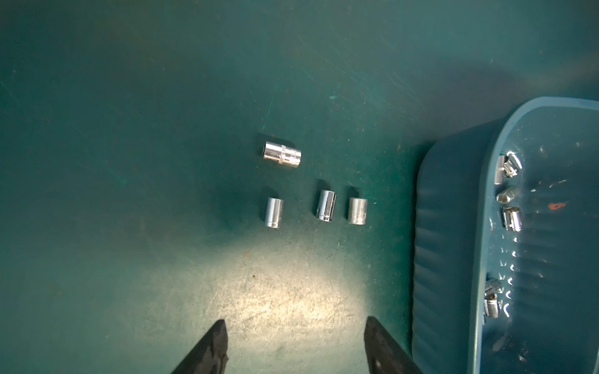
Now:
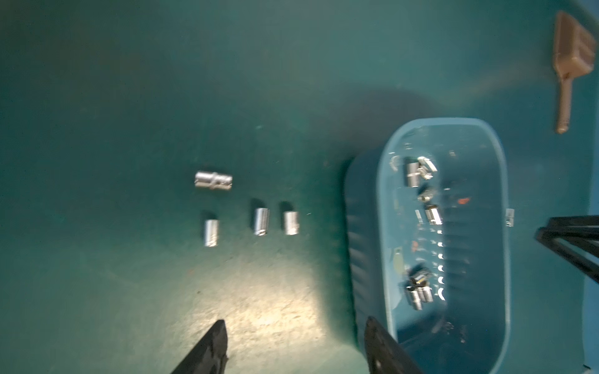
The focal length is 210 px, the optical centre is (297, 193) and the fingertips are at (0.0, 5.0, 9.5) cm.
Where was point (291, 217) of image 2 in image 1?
[358, 205]
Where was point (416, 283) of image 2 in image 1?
[485, 295]
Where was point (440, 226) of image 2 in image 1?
[517, 233]
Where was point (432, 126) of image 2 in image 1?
[555, 107]
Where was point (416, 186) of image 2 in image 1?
[498, 184]
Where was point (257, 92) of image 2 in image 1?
[336, 55]
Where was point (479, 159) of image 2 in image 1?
[593, 156]
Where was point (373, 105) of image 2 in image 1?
[460, 81]
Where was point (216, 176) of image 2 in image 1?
[285, 150]
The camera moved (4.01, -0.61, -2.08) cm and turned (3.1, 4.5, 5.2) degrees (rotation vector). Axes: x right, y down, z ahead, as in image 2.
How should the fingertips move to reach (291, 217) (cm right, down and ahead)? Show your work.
Same point in image 1: (358, 205)
Lens distortion: small
Without the rotation = (358, 205) rotated by (-3.1, -4.5, -5.2) degrees = (342, 211)
Disparity in x = 342 - 291 = 51 px
Pixels from centre = 342 - 297 = 45 px
Depth = (focal length · move right - pixels from centre · move ahead) / disparity = (210 · 4.01 - 45 · (-2.08)) / 51 = (842.1 - (-93.6)) / 51 = 935.7 / 51 = 18.3 cm
Right of the camera = (x - centre x) · depth / focal length = (291 - 297) · 18.3 / 210 = -0.5 cm
Down from the camera = (y - centre y) · depth / focal length = (217 - 193) · 18.3 / 210 = 2.1 cm
Offset = (right, down, depth) - fingertips = (-0.5, 2.1, 18.3) - (0.0, 5.0, 9.5) = (-0.5, -2.9, 8.8) cm
Between the fingers? no
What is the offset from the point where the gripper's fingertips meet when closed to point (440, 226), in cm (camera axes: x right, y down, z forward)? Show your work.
Same point in image 1: (517, 233)
Lens distortion: small
Without the rotation = (517, 233) rotated by (-3.1, -4.5, -5.2) degrees = (490, 223)
Disparity in x = 490 - 440 = 50 px
Pixels from centre = 490 - 297 = 193 px
Depth = (focal length · move right - pixels from centre · move ahead) / disparity = (210 · 4.01 - 193 · (-2.08)) / 50 = (842.1 - (-401.44)) / 50 = 1243.54 / 50 = 24.9 cm
Right of the camera ≈ 17.1 cm
Down from the camera ≈ 3.6 cm
Offset = (right, down, depth) - fingertips = (17.1, 3.6, 24.9) - (0.0, 5.0, 9.5) = (17.1, -1.4, 15.4) cm
Between the fingers? no
